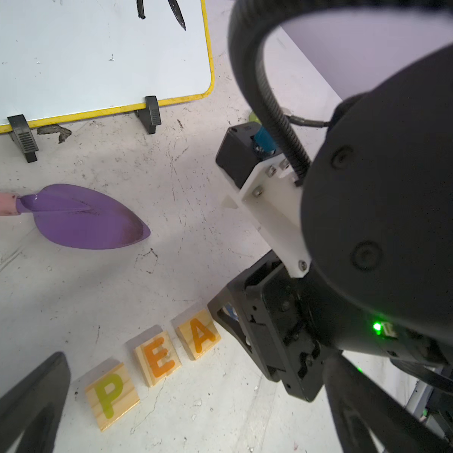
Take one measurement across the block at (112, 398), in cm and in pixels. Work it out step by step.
True span ≈ 2.9 cm
Edge pixels: (99, 379), (123, 413)
Span in the image = √((123 − 99)² + (413 − 379)²) = 42 px
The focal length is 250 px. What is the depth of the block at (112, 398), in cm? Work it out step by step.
Depth = focal length × true span / span in the image = 250 × 2.9 / 42 = 17.3 cm
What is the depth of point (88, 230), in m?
0.217
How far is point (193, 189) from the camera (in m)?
0.310
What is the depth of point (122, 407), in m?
0.183
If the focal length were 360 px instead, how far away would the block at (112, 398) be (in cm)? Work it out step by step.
Depth = focal length × true span / span in the image = 360 × 2.9 / 42 = 24.9 cm
